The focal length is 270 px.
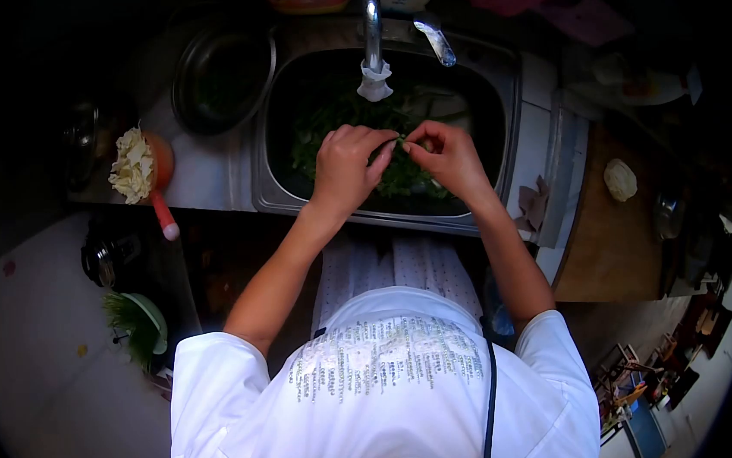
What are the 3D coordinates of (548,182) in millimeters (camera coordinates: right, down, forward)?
(402, -105, 479)

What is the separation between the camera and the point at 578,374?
0.574ft

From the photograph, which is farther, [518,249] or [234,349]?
[518,249]

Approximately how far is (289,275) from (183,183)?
0.44 m

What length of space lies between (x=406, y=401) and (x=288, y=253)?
0.21 metres

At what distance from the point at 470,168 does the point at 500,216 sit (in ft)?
0.22

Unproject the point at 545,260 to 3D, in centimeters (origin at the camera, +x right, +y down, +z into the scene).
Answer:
(42.9, 6.9, 52.5)

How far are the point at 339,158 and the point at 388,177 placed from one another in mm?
315

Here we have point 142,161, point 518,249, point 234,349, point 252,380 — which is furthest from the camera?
point 142,161

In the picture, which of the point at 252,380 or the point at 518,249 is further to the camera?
the point at 518,249

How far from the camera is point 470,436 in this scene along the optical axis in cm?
15.0

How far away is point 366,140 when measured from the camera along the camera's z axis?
0.29 m

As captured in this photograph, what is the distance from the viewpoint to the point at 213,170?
517 millimetres

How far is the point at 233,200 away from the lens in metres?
0.54

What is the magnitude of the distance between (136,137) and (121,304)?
2.671ft

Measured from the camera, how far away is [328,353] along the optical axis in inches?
9.75

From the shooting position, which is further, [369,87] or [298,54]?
[298,54]

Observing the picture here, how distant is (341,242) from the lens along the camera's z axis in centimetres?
72.0

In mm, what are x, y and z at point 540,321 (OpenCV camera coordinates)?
(234, 119, 283)

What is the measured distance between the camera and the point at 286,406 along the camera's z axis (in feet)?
0.64

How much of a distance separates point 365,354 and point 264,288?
15.0 centimetres

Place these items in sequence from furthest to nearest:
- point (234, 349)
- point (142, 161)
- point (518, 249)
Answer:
1. point (142, 161)
2. point (518, 249)
3. point (234, 349)

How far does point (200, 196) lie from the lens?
53.0 cm
